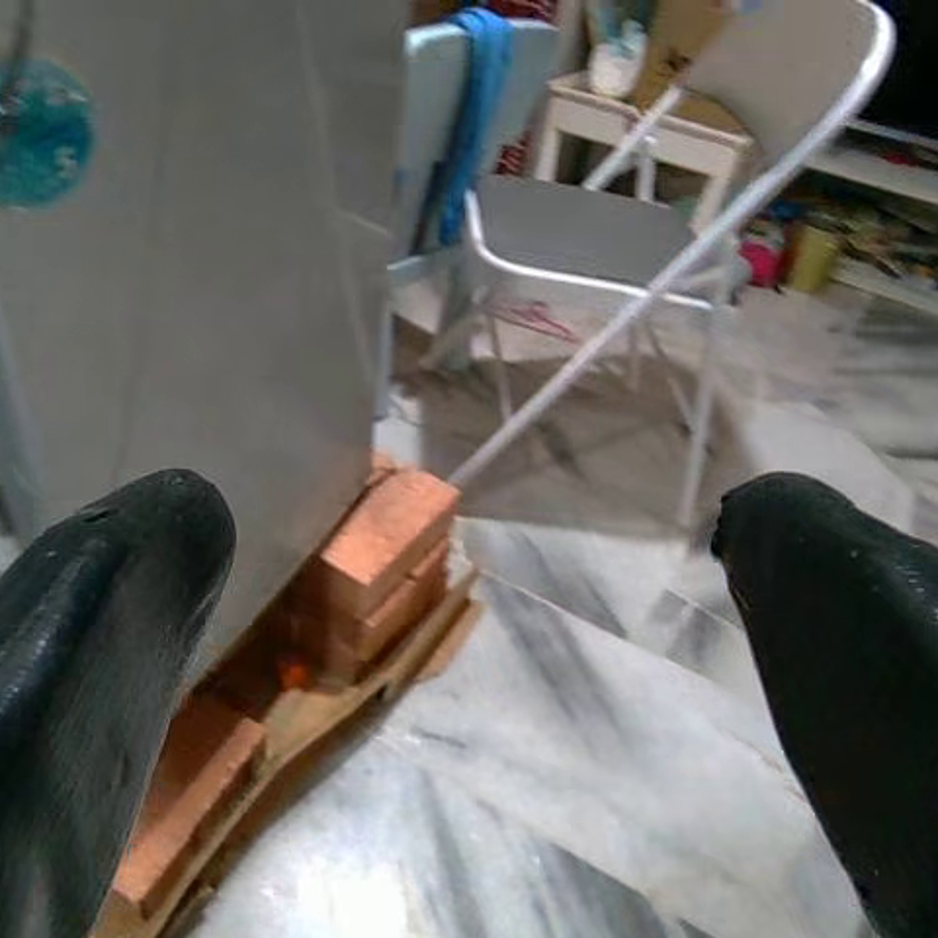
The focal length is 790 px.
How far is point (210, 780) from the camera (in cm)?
78.8
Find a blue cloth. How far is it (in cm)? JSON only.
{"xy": [471, 88], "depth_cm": 109.6}
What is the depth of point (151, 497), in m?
0.09
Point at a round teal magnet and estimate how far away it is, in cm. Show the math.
Location: (20, 129)
Opposite edges: (7, 59), (46, 206)
Size in the image = sqrt((46 - 7)^2 + (206 - 59)^2) = 152 px
True size ≈ 6.5 cm
Distance from the camera = focal length * true size / size in the image = 790 * 6.5 / 152 = 33.8 cm
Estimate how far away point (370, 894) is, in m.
0.79
